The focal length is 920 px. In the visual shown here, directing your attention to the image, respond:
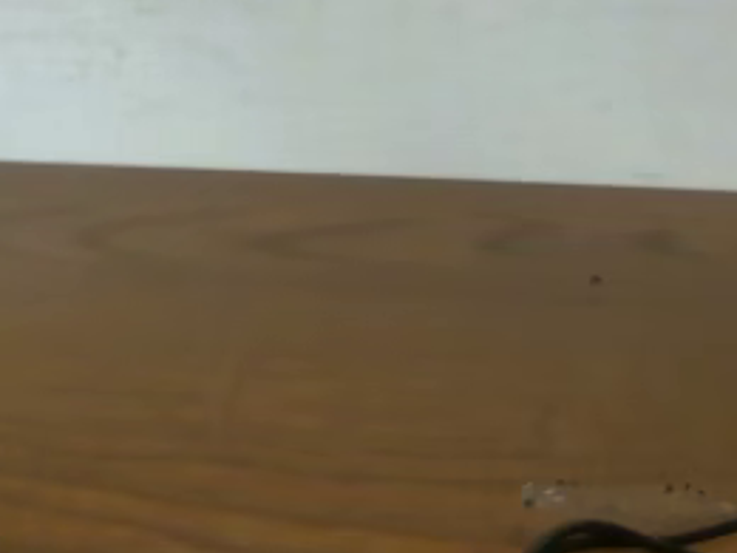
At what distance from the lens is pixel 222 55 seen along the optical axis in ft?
1.91

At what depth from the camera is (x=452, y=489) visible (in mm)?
353

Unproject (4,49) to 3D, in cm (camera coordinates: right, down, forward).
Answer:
(-23.1, -14.4, 60.6)

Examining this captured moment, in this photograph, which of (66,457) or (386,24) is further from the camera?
(386,24)

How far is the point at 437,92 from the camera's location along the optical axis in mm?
573

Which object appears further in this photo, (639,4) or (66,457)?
(639,4)

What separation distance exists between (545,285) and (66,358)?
0.802ft

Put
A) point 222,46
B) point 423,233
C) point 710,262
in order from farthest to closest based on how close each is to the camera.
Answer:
1. point 222,46
2. point 423,233
3. point 710,262

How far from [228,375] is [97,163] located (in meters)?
0.27

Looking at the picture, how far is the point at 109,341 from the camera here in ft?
1.48

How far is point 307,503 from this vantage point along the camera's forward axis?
0.35 m

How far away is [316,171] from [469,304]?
0.594 ft

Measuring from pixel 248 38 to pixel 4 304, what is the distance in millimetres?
218

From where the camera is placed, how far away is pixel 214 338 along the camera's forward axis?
0.45 meters

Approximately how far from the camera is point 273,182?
0.61 metres

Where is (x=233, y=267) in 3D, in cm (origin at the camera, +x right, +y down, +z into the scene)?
(-7.3, -0.4, 51.2)

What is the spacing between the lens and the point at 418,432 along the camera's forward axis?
0.38 metres

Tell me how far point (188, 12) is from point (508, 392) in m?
0.32

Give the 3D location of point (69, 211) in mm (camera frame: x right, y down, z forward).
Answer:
(-183, -40, 579)

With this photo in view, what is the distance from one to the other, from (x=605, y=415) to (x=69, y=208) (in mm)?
360

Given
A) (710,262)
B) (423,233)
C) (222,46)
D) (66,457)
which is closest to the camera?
(66,457)

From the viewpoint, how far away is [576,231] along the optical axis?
1.786 feet

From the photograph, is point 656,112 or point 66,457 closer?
point 66,457
